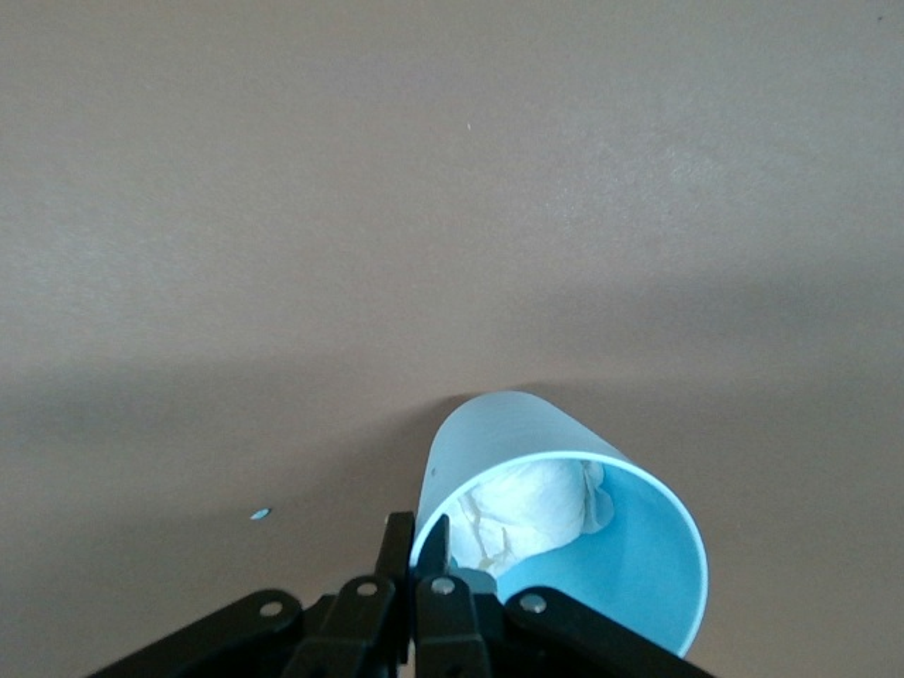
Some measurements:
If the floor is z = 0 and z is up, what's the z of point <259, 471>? About 0.0cm
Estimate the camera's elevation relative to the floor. About 22.0cm
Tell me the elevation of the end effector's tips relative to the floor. About 6.3cm
